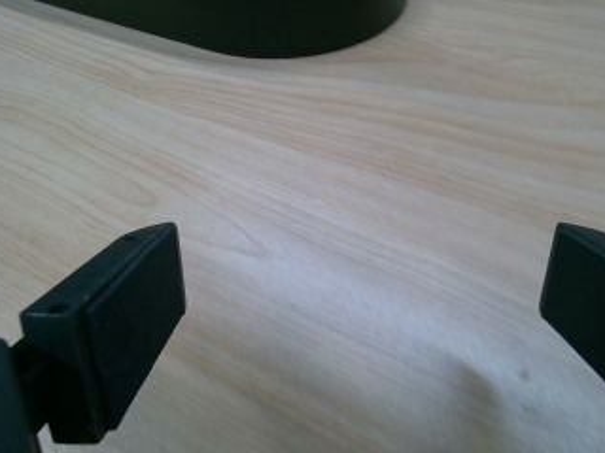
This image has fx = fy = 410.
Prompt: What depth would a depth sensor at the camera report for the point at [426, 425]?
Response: Approximately 10.4 centimeters.

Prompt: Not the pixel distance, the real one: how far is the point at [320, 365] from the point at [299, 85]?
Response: About 13.2 centimeters apart.

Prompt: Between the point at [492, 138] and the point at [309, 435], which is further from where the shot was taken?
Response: The point at [492, 138], it's more distant.

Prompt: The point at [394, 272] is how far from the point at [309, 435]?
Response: Approximately 5.4 centimeters.

